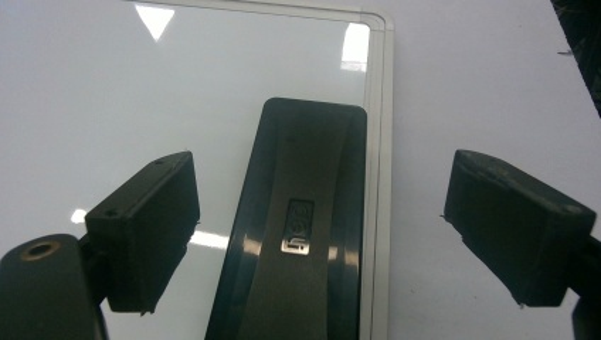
Estimate the camera's range to the point at (17, 240). Use a full sentence.
The point at (17, 240) sits 0.152 metres from the camera.
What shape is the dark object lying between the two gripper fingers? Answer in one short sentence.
It is a long rectangle with rounded corners.
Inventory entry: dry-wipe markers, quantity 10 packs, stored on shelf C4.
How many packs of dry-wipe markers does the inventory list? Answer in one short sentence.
The inventory lists 10 packs of dry-wipe markers.
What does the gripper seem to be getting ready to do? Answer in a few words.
Pick up the black eraser
Could you estimate how far the eraser at (296, 225) is from the camera? Use a full sentence.
Measured from the camera, the eraser at (296, 225) is 0.121 metres away.
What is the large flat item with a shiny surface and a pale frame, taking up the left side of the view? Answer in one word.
Whiteboard
